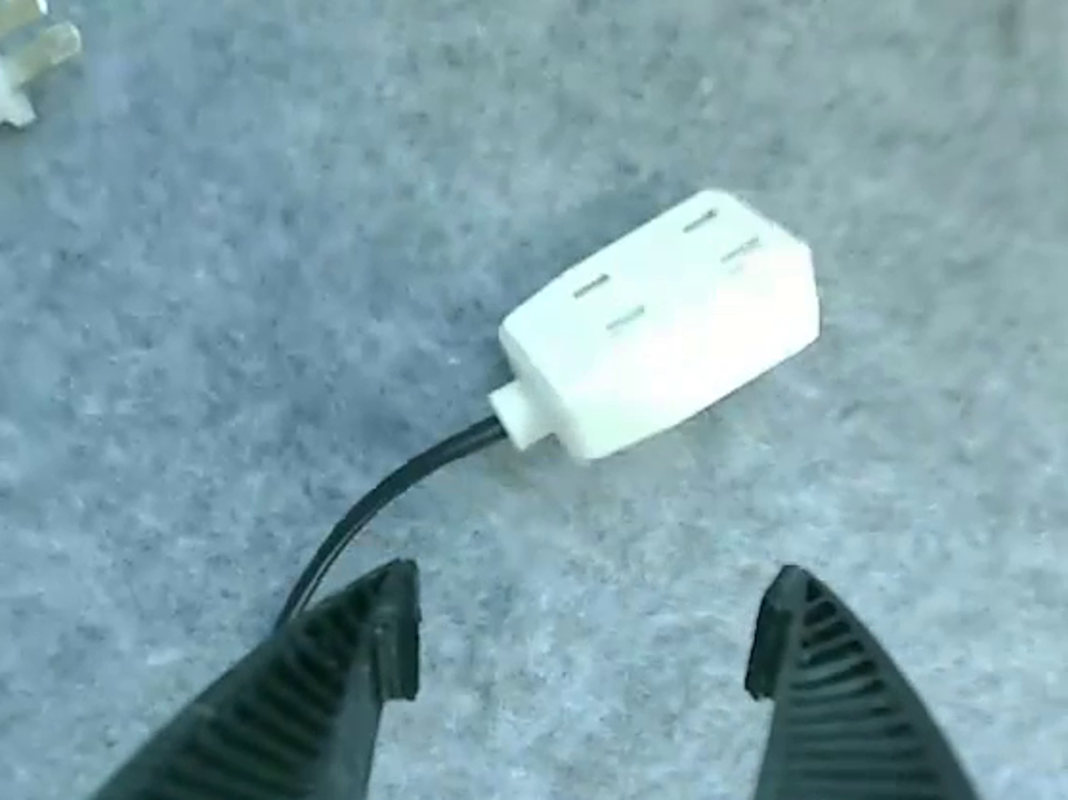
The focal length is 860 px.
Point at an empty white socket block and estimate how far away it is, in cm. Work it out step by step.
Position in the image: (660, 327)
Edge pixels: (501, 419), (799, 241)
Size in pixels = sqrt((799 - 501)^2 + (419 - 241)^2) = 347 px
Physical size ≈ 5.9 cm
Distance from the camera = focal length * physical size / size in pixels = 860 * 5.9 / 347 = 14.6 cm
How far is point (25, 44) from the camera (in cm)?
16.3
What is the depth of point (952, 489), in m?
0.17
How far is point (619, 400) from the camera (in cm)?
14.1
